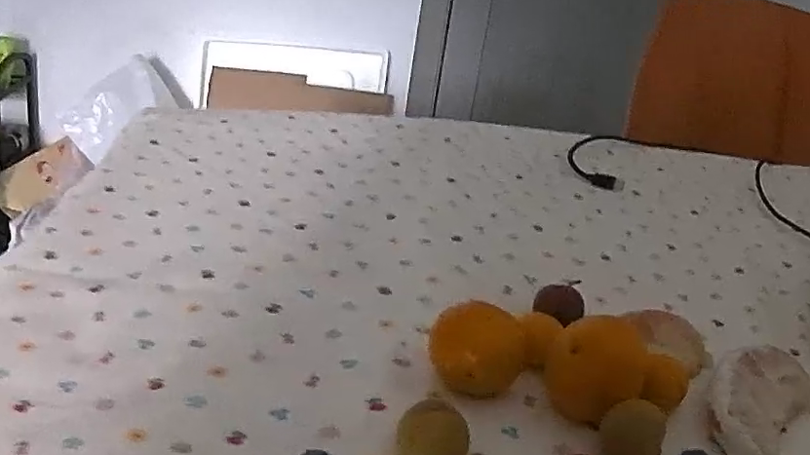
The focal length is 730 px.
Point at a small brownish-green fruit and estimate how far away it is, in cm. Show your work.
Pixel: (432, 434)
Edge pixels: (397, 438), (469, 438)
Apparent size = 469 − 397 = 72 px
Real size ≈ 2.5 cm
Depth = focal length × real size ÷ apparent size = 730 × 2.5 ÷ 72 = 25.3 cm
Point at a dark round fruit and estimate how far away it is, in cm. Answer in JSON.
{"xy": [557, 297], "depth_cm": 34.9}
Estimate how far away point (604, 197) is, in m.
0.518
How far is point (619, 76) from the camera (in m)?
1.845
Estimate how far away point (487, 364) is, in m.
0.285
